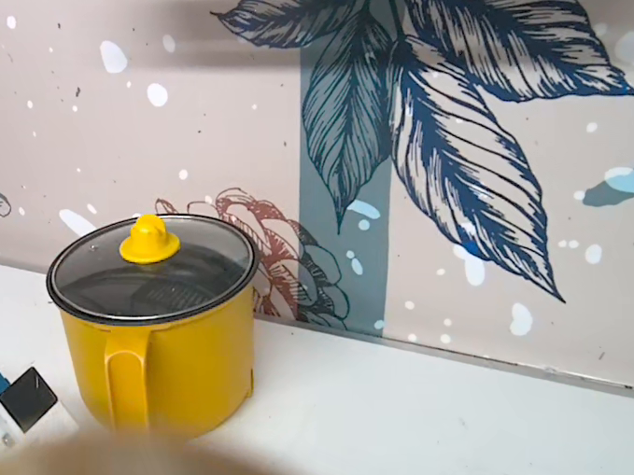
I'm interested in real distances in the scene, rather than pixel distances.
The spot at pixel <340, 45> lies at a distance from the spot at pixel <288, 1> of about 2.3 in.
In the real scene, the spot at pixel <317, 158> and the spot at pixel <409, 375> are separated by 8.0 in, point to point.
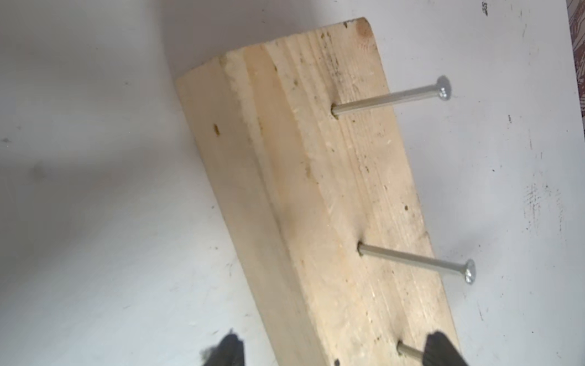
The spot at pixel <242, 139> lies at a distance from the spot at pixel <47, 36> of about 2.7 in.
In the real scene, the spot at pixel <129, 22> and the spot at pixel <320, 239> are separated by 4.0 in, point to point.
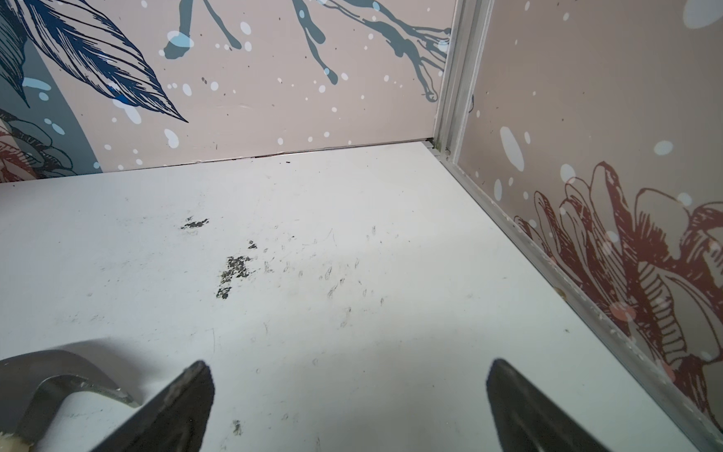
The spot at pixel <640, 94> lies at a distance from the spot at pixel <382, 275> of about 9.8 in.
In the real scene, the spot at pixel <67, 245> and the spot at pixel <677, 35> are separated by 21.8 in, point to point.
